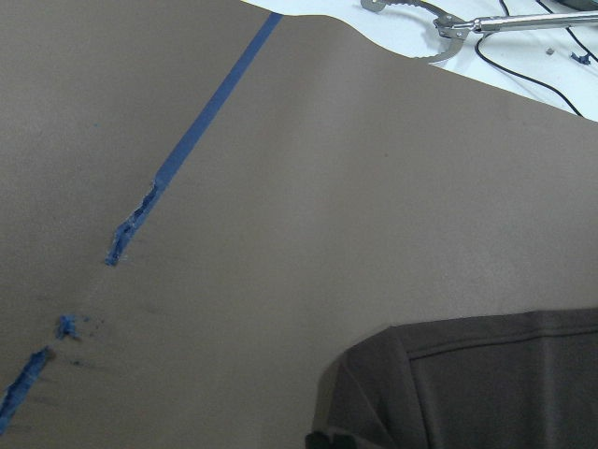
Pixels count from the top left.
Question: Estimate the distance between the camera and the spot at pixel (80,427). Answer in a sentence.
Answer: The spot at pixel (80,427) is at a depth of 7.1 in.

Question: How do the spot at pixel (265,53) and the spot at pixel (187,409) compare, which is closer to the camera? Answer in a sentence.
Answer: Of the spot at pixel (265,53) and the spot at pixel (187,409), nearest the camera position is the spot at pixel (187,409).

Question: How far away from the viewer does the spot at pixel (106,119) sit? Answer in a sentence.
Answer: The spot at pixel (106,119) lies at roughly 10.8 in from the camera.

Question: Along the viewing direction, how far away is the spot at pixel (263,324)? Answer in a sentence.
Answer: The range from the camera to the spot at pixel (263,324) is 8.6 in.

